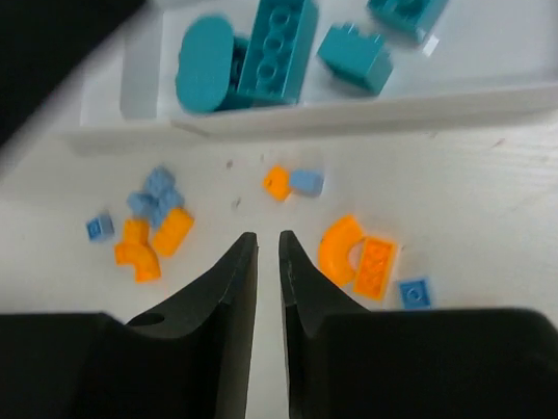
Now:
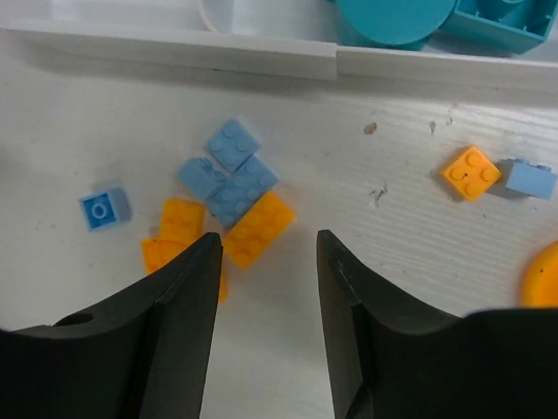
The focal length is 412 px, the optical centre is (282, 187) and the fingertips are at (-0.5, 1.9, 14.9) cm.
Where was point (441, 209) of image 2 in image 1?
[271, 208]
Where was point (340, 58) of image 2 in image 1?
[181, 124]
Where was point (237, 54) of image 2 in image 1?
[139, 130]
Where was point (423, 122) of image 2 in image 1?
[257, 156]
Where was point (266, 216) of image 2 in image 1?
[175, 223]
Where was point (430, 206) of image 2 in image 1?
[265, 207]
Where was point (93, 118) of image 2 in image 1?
[95, 176]
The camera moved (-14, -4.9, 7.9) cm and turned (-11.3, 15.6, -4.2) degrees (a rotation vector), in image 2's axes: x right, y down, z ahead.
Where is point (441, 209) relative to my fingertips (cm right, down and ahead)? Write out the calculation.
Match in image 1: (271, 208)
Lens distortion: small
With the camera's turn undone = (271, 208) rotated by (11.3, -15.6, 4.2) degrees = (156, 120)
Shift in x = 156 - 441 = -285 px
Pixels from centre = 156 - 282 = -126 px
Depth = (focal length * move right - pixels from centre * move ahead) / shift = (412 * (-14) - (-126) * 7.9) / (-285) = (-5768 - (-995.4)) / (-285) = -4772.6 / (-285) = 16.7 cm
Right of the camera = (x - centre x) * depth / focal length = (441 - 282) * 16.7 / 412 = 6.4 cm
Down from the camera = (y - centre y) * depth / focal length = (209 - 187) * 16.7 / 412 = 0.9 cm
From the fingertips = (right, down, depth) - fingertips = (6.4, 0.9, 16.7) - (-0.5, 1.9, 14.9) = (6.9, -1.0, 1.8) cm
If I closed now, would that point be between the fingertips? no
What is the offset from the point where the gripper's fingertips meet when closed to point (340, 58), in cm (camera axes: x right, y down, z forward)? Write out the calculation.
Match in image 1: (181, 124)
Lens distortion: small
With the camera's turn undone = (181, 124) rotated by (11.3, -15.6, 4.2) degrees = (49, 10)
Shift in x = 49 - 340 = -291 px
Pixels from centre = 49 - 282 = -233 px
Depth = (focal length * move right - pixels from centre * move ahead) / shift = (412 * (-14) - (-233) * 7.9) / (-291) = (-5768 - (-1840.7)) / (-291) = -3927.3 / (-291) = 13.5 cm
Right of the camera = (x - centre x) * depth / focal length = (340 - 282) * 13.5 / 412 = 1.9 cm
Down from the camera = (y - centre y) * depth / focal length = (58 - 187) * 13.5 / 412 = -4.2 cm
From the fingertips = (right, down, depth) - fingertips = (1.9, -4.2, 13.5) - (-0.5, 1.9, 14.9) = (2.4, -6.1, -1.4) cm
If I closed now, would that point be between the fingertips? no
